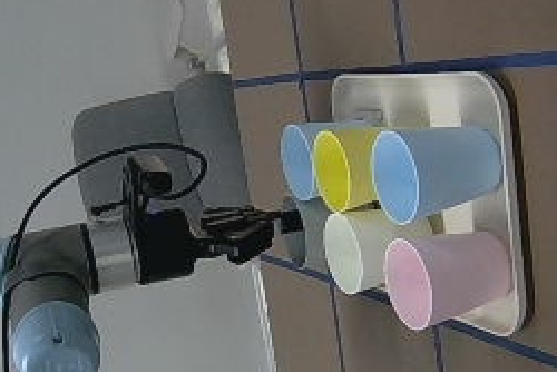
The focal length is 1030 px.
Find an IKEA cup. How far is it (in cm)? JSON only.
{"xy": [344, 148], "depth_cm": 90.6}
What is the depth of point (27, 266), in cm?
97.0
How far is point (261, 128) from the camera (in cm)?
133.7
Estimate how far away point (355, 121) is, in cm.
101.7
